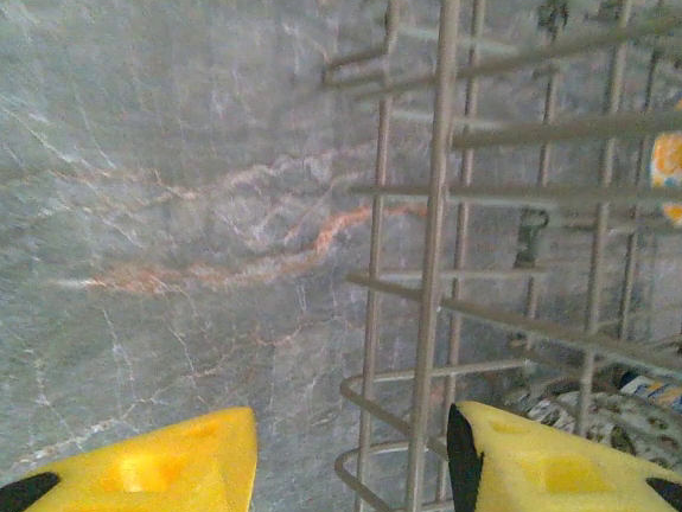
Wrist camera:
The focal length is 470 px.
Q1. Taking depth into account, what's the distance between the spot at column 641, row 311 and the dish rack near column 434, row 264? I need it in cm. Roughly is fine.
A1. About 36 cm apart.

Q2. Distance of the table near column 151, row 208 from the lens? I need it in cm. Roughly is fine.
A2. Maybe 16 cm.

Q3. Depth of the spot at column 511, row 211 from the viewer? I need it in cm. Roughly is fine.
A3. The depth is 27 cm.

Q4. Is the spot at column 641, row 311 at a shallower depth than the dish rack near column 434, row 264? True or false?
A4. false

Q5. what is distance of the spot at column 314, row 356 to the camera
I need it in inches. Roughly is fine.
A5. Roughly 8 in.

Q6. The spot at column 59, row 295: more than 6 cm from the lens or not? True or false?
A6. true

